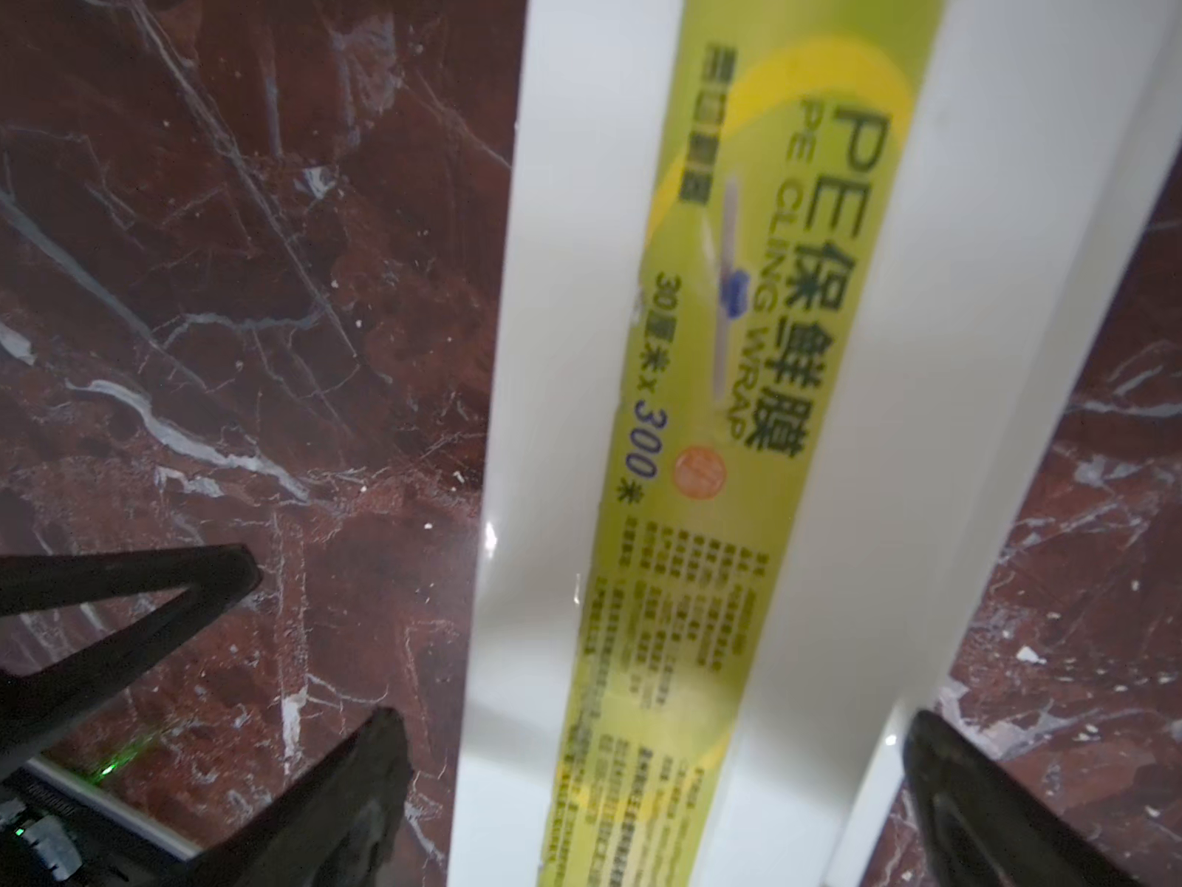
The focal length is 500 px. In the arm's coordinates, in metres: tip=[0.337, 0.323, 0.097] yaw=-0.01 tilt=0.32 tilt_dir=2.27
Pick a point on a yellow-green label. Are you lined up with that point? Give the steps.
Yellow-green label: at (797, 78)
Spot straight below the gripper: (707, 539)
Offset right in the image ≈ 0.020 m
Offset up in the image ≈ 0.100 m
Image right, in the arm's axes = (cos(yaw), sin(yaw)) = (cos(-0.01), sin(-0.01)) = (1.000, -0.010)
Image up, in the arm's axes = (-sin(yaw), cos(yaw)) = (0.010, 1.000)
Move = offset right × image right + offset up × image up = 0.020 × (1.000, -0.010) + 0.100 × (0.010, 1.000) = (0.021, 0.100) m
New position = tip + move = (0.337, 0.323) + (0.021, 0.100) = (0.358, 0.423) m
Length of the move = √(0.021² + 0.100²) = 0.102 m
Lined up (within 0.02 m)? 0.102 ≥ 0.02, so no
